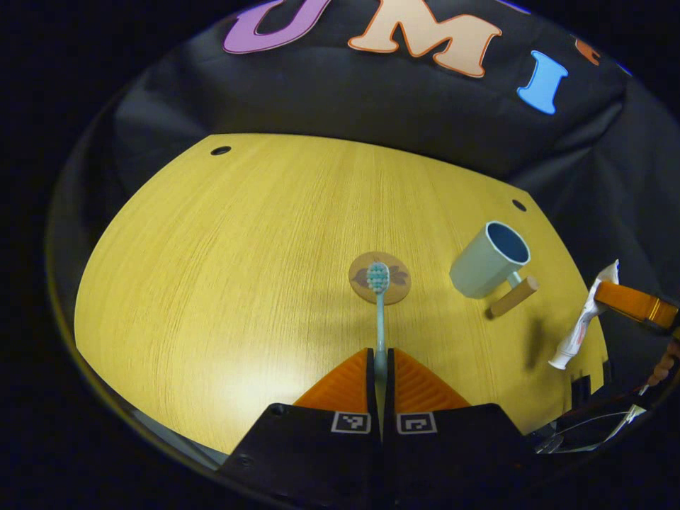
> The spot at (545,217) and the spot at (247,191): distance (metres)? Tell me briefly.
It comes to 0.794 meters.
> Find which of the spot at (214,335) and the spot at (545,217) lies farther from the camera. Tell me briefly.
The farther one is the spot at (545,217).
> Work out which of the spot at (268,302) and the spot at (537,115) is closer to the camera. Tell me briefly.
The closer one is the spot at (268,302).
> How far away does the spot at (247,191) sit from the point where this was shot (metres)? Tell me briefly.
Its depth is about 0.376 meters.
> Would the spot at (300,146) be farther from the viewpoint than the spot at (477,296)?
yes
